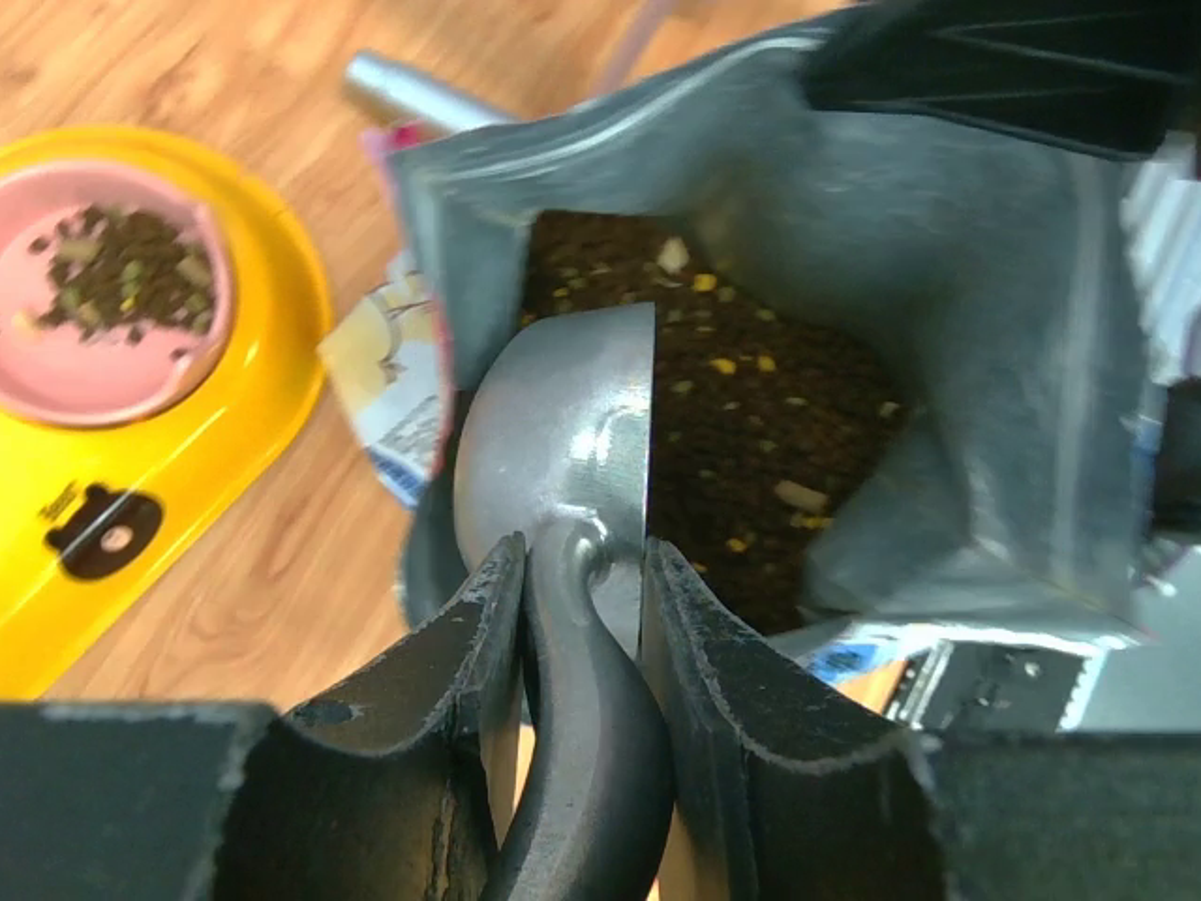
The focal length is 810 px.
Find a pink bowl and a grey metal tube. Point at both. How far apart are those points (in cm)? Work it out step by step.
Pink bowl: at (59, 380), depth ≈ 38.9 cm
Grey metal tube: at (391, 89), depth ≈ 45.2 cm
Offset across the image ≈ 22.3 cm
Depth offset = 45.2 − 38.9 = 6.3 cm
Total distance = √(offset across the image² + depth offset²) = √(22.3² + 6.3²) = 23.2 cm
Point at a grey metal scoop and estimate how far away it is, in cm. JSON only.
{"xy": [550, 468], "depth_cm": 15.5}
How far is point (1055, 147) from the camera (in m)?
0.181
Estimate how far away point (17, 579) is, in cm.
36.7
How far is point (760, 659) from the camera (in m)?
0.091
